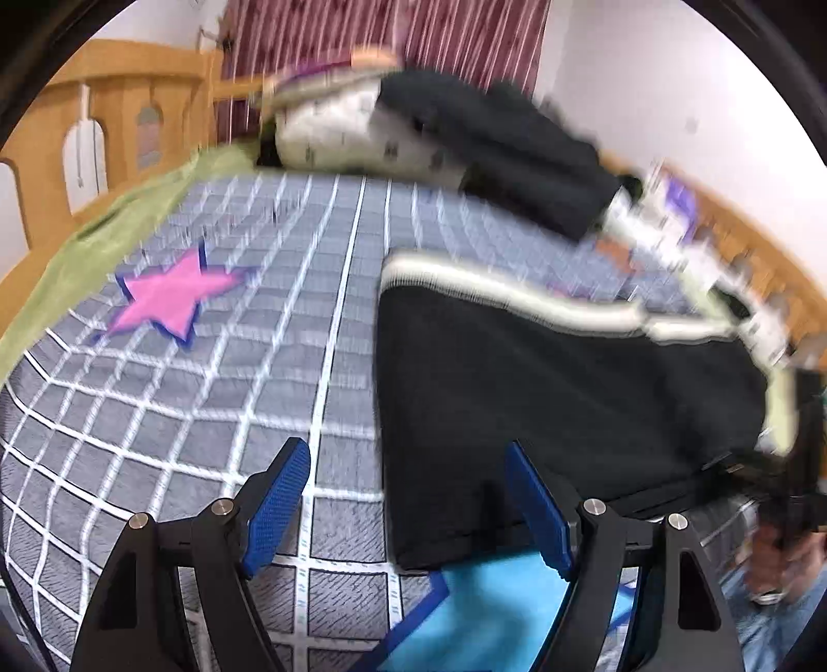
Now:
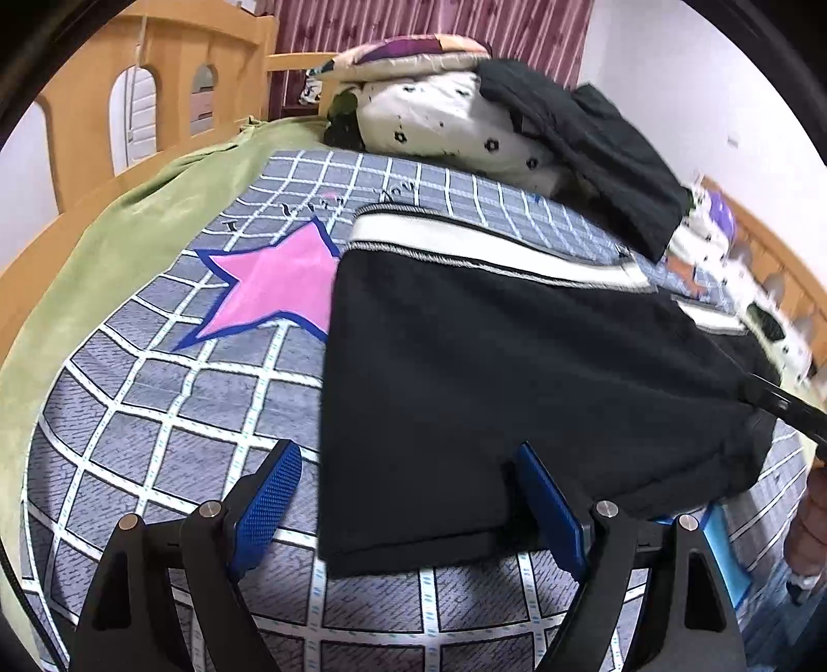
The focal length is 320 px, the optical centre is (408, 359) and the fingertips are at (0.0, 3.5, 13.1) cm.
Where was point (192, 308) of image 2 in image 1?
[103, 320]
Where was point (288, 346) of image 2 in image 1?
[145, 350]
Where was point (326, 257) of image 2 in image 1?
[197, 277]
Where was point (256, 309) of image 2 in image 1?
[134, 321]
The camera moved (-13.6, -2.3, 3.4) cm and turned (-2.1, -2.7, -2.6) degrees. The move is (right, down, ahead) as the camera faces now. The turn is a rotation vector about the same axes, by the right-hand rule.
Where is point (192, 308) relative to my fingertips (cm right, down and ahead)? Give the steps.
In image 1: (103, 320)
Lens distortion: too large to triangulate
Depth ≈ 17.4 cm
Right of the camera ≈ -14.3 cm
Down from the camera ≈ -3.3 cm
From the fingertips = (right, down, depth) - fingertips = (-14.3, -3.3, 17.4) - (0.0, 3.5, 13.1) = (-14.3, -6.8, 4.3) cm
Would the fingertips close on that exact spot? no
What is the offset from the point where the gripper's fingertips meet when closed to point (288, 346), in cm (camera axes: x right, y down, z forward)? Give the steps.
In image 1: (145, 350)
Lens distortion: too large to triangulate
Depth ≈ 16.9 cm
Right of the camera ≈ -6.7 cm
Down from the camera ≈ -0.7 cm
From the fingertips = (right, down, depth) - fingertips = (-6.7, -0.7, 16.9) - (0.0, 3.5, 13.1) = (-6.7, -4.2, 3.8) cm
Would the fingertips close on that exact spot? no
